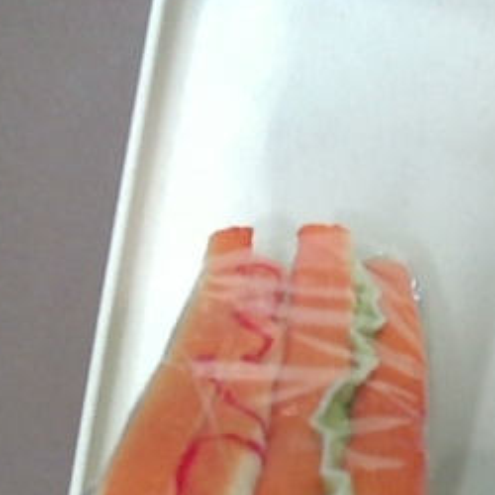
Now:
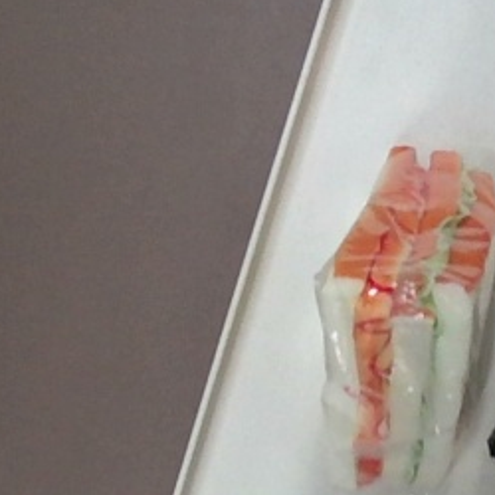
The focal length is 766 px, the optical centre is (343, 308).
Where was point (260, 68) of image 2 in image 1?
[64, 173]
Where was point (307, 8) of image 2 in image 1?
[124, 78]
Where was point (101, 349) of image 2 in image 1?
out of view
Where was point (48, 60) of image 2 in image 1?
out of view
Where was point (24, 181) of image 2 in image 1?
out of view
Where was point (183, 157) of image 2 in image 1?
out of view
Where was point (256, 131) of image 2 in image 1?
[71, 268]
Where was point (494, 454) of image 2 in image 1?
out of view
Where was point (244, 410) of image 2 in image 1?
out of view
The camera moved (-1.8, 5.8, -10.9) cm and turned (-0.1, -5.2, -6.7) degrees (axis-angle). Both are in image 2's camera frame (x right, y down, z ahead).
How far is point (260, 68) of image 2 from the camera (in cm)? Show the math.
In image 1: (64, 173)
Lens distortion: small
Corrected for the turn = (64, 173) rotated by (0.1, 5.2, 6.7) degrees = (157, 149)
Shift in x = 157 - 260 = -103 px
Pixels from centre = 157 - 343 = -186 px
Depth = (focal length * move right - pixels from centre * move ahead) / shift = (766 * (-1.8) - (-186) * (-10.9)) / (-103) = (-1378.8 - 2027.4) / (-103) = -3406.2 / (-103) = 33.1 cm
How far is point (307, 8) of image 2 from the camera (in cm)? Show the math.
In image 1: (124, 78)
Lens distortion: small
Corrected for the turn = (124, 78) rotated by (0.1, 5.2, 6.7) degrees = (225, 62)
Shift in x = 225 - 307 = -82 px
Pixels from centre = 225 - 343 = -118 px
Depth = (focal length * move right - pixels from centre * move ahead) / shift = (766 * (-1.8) - (-118) * (-10.9)) / (-82) = (-1378.8 - 1286.2) / (-82) = -2665 / (-82) = 32.5 cm
